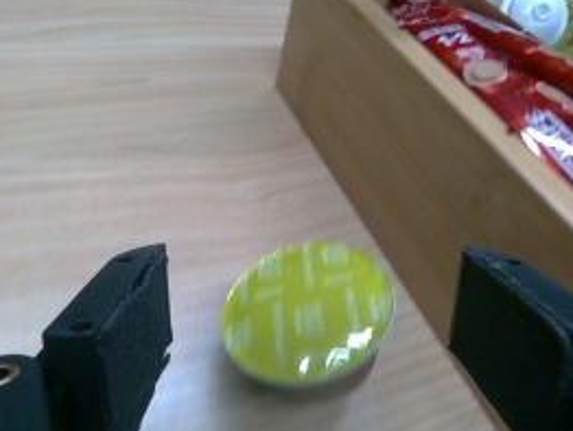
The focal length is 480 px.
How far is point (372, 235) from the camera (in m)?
0.218
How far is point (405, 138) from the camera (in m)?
0.185
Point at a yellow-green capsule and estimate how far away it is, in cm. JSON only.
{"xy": [307, 313], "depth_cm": 14.1}
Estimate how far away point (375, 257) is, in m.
0.212
